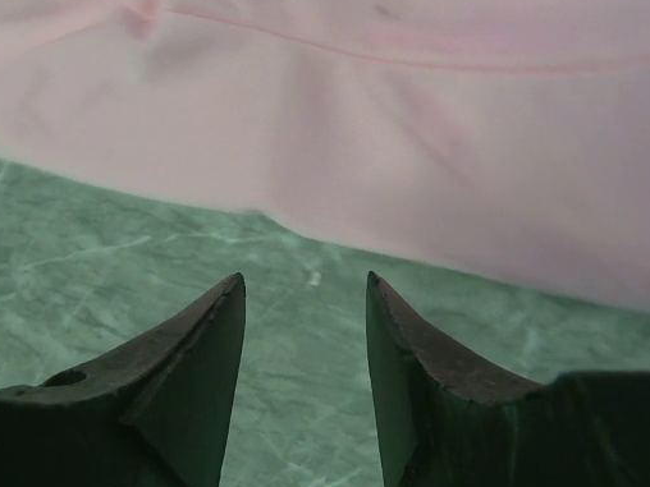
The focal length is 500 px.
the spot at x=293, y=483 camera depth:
26.5 cm.
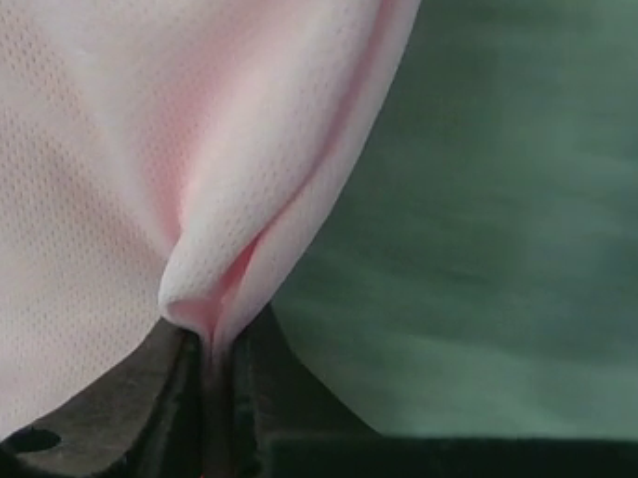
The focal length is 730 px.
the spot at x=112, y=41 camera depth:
12.1 cm.
